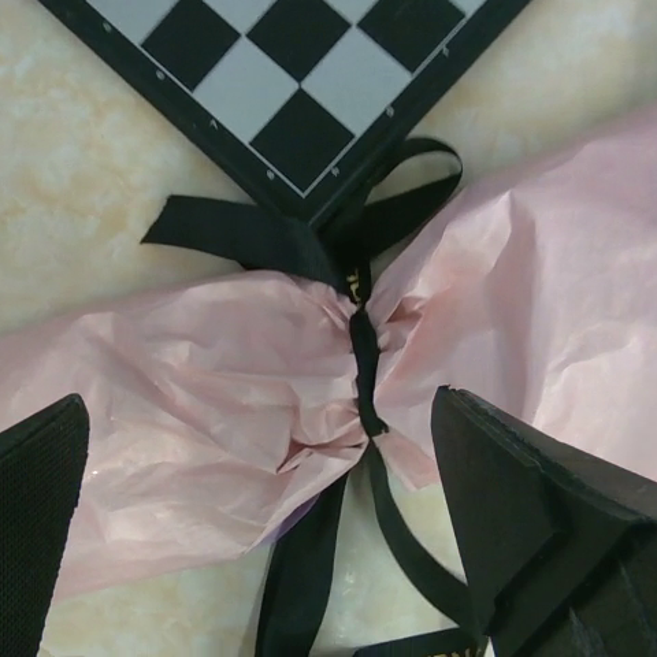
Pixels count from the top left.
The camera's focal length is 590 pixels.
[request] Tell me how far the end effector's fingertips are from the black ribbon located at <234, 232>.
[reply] 4.9 inches
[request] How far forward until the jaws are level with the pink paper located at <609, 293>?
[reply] 1.8 inches
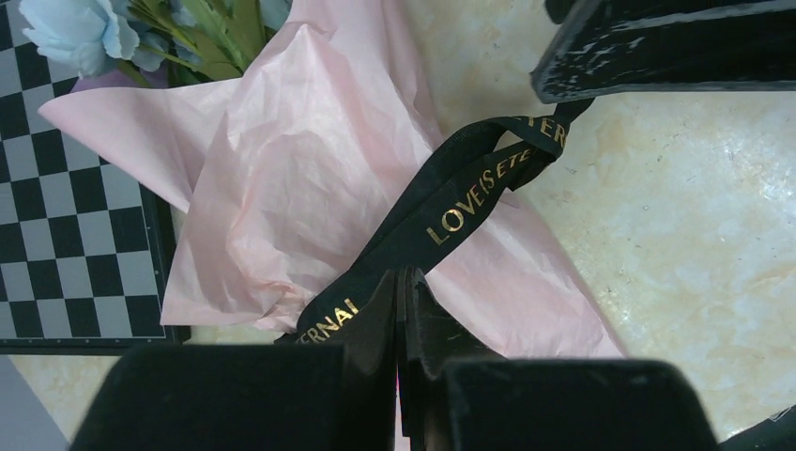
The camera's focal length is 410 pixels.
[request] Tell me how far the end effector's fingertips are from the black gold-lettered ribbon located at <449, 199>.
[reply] 1.8 inches
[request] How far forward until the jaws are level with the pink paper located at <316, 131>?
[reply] 3.5 inches
